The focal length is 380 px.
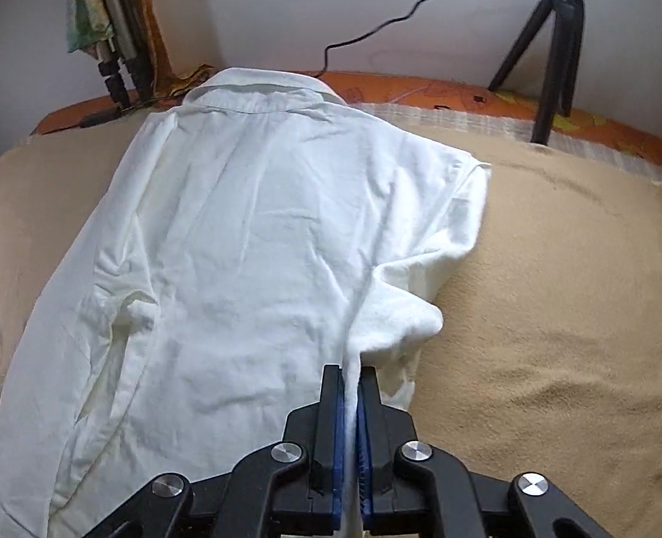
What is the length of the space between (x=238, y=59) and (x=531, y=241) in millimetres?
398

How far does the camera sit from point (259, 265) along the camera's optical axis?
0.834 feet

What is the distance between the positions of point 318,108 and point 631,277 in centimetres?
30.2

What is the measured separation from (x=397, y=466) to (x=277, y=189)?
0.242 meters

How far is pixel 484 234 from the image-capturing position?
25.7 centimetres

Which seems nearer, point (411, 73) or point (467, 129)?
point (467, 129)

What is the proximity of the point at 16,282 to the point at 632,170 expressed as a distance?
2.099ft

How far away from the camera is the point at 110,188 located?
0.308 m

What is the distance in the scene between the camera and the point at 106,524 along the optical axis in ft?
0.165

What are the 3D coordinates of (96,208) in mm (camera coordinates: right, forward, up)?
(-223, 307, 59)

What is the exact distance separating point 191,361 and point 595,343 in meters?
0.265

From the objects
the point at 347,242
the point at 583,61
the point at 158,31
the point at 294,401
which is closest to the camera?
the point at 294,401

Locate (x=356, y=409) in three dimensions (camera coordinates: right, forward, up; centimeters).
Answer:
(0.7, 10.3, -4.0)

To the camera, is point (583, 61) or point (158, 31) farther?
point (158, 31)

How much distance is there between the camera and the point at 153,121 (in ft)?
1.077

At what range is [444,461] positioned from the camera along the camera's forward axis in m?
0.072

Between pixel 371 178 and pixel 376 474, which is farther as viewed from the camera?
pixel 371 178

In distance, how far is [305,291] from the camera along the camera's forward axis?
0.241 m

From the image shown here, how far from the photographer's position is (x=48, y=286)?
10.12 inches

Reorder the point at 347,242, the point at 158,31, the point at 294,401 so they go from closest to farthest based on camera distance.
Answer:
the point at 294,401 → the point at 347,242 → the point at 158,31

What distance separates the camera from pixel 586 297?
0.223 meters

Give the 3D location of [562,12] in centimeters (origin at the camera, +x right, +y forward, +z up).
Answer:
(19.8, 22.4, 22.5)

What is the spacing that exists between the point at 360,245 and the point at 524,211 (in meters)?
0.134
